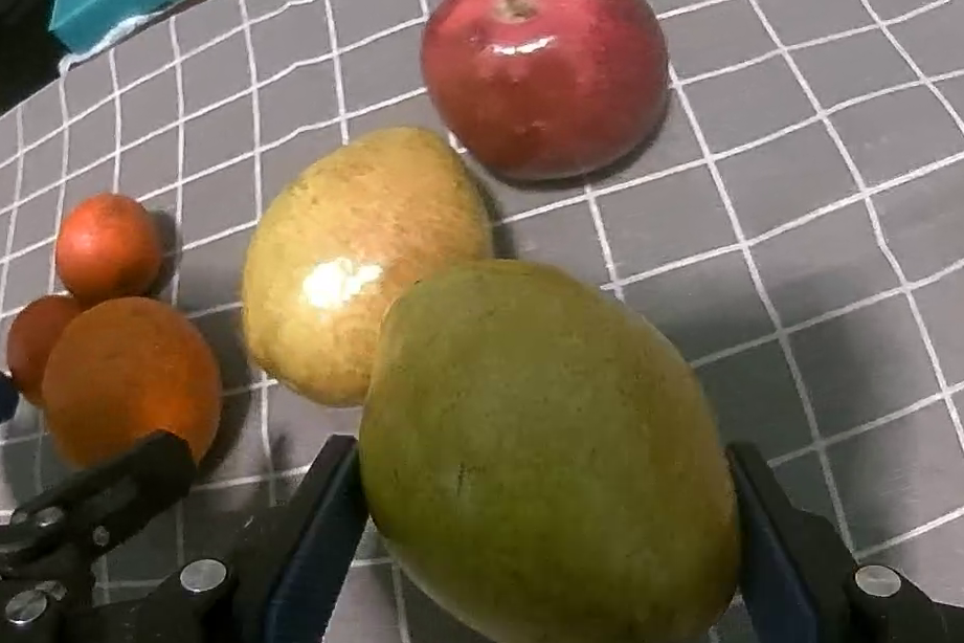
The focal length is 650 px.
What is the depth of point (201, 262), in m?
0.227
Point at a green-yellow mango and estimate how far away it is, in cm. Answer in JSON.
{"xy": [553, 455], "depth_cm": 8.1}
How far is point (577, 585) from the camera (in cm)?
8.0
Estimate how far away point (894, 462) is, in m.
0.148
